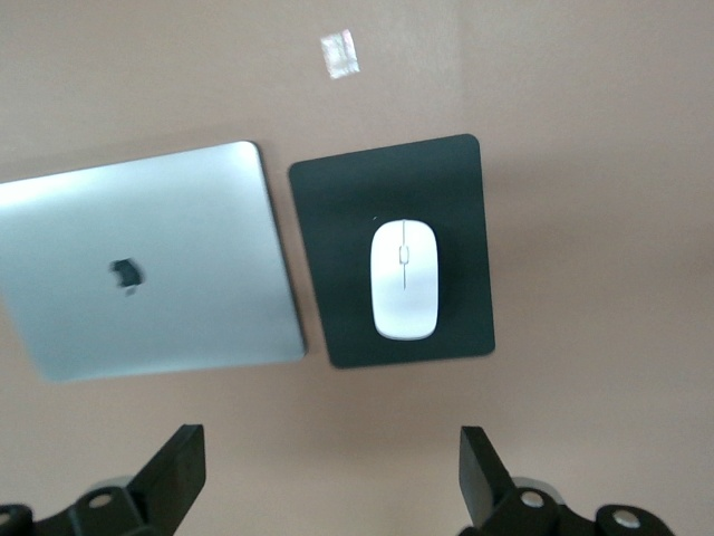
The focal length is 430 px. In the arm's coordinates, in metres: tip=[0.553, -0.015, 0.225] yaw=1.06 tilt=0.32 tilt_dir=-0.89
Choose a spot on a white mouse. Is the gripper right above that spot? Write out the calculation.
White mouse: at (405, 259)
Going straight down, the gripper lands at: (379, 246)
Offset right in the picture ≈ 0.023 m
Offset up in the picture ≈ -0.010 m
Picture right, in the arm's axes = (cos(yaw), sin(yaw)) = (cos(1.06), sin(1.06)) = (0.489, 0.872)
Picture up, in the arm's axes = (-sin(yaw), cos(yaw)) = (-0.872, 0.489)
Move = offset right × picture right + offset up × picture up = 0.023 × (0.489, 0.872) + (-0.010) × (-0.872, 0.489) = (0.020, 0.015) m
New position = tip + move = (0.553, -0.015) + (0.020, 0.015) = (0.573, 0.000) m
Length of the move = √(0.020² + 0.015²) = 0.025 m
Lined up (within 0.02 m)? 0.025 ≥ 0.02, so no
